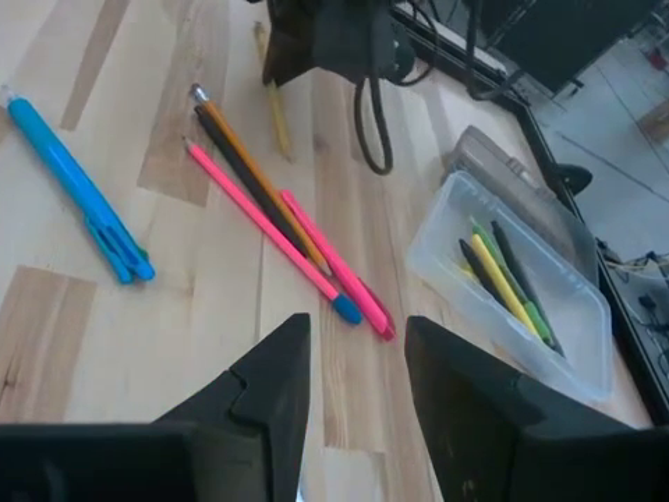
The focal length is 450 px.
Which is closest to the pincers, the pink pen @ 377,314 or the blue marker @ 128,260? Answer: the blue marker
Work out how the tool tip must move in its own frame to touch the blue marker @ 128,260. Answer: 4.5 inches to the left, 1.4 inches down, 5.4 inches forward
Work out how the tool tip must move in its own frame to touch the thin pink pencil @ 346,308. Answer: 0.3 inches to the right, 3.6 inches down, 7.4 inches forward
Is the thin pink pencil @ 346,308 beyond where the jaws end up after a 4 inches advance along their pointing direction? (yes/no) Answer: yes
